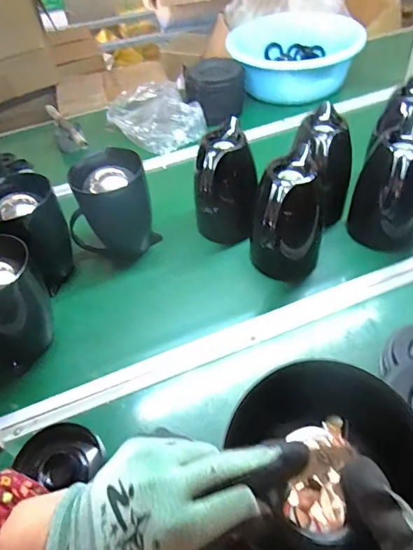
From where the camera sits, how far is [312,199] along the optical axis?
27.35 inches

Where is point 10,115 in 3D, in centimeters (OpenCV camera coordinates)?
(-79.0, -64.3, 170.7)

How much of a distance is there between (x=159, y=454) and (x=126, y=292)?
546 millimetres

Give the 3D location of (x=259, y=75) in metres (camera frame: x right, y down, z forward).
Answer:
(0.143, -0.539, 1.144)

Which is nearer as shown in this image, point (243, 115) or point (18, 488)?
point (18, 488)

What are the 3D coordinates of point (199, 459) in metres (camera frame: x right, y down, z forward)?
(-0.004, 0.107, 0.245)

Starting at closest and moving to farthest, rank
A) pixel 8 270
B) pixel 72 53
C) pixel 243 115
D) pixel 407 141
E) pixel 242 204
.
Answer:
pixel 8 270
pixel 407 141
pixel 242 204
pixel 243 115
pixel 72 53

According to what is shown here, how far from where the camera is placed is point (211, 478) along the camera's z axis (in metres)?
0.232

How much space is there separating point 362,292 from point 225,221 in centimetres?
28.8

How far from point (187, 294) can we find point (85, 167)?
290 mm

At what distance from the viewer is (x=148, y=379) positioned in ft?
2.191

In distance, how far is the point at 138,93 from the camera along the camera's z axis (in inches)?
47.01

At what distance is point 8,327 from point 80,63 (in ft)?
4.711

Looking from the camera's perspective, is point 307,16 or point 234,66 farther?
point 307,16

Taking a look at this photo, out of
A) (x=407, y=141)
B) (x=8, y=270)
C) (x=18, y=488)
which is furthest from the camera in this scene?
(x=407, y=141)

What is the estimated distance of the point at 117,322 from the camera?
751mm

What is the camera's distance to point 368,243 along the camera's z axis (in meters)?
0.829

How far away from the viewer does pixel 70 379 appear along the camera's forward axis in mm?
717

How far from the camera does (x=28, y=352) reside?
2.313ft

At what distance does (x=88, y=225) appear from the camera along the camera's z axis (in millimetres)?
796

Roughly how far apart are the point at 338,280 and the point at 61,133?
31.98 inches

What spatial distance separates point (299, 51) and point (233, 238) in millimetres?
843

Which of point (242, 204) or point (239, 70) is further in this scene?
point (239, 70)
